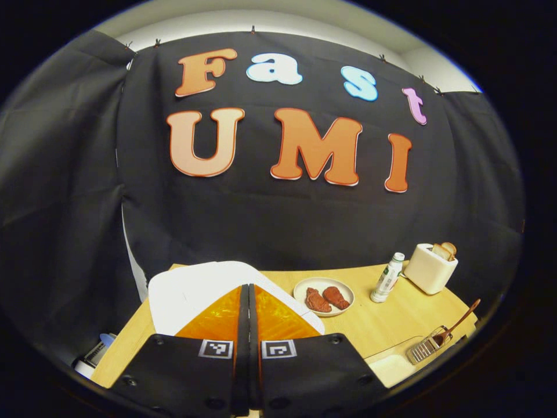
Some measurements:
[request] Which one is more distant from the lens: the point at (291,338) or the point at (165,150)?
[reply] The point at (165,150).
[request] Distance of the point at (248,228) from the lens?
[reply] About 71.0 cm.
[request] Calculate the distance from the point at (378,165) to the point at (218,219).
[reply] About 70.9 cm.
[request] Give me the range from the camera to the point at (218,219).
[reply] About 69.4 cm.
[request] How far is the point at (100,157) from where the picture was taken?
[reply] About 45.9 cm.
